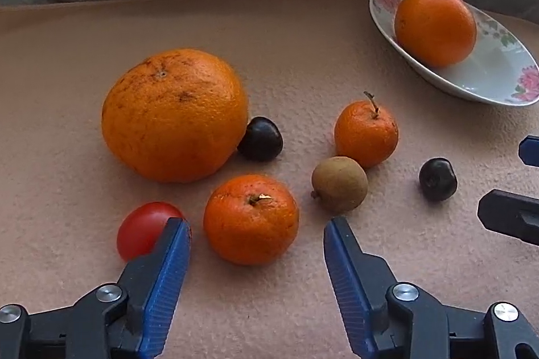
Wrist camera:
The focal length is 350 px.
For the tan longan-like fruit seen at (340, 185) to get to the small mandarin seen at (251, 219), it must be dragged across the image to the left.
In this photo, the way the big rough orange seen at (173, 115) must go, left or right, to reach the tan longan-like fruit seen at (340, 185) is right.
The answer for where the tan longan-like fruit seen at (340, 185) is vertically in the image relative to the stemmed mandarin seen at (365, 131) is down.
